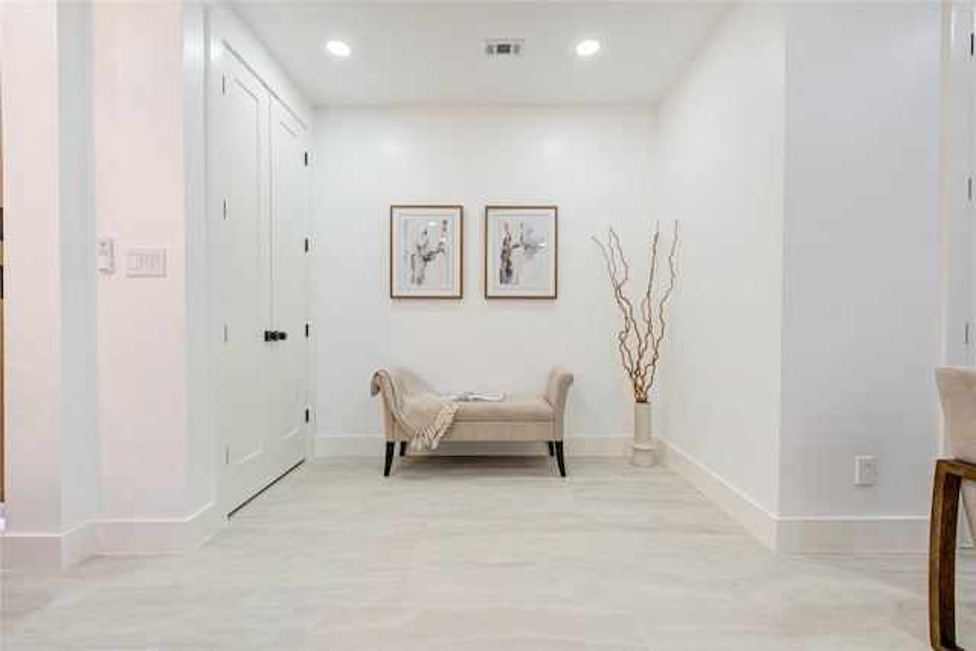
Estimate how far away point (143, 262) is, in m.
2.160
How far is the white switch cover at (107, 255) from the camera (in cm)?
215.0
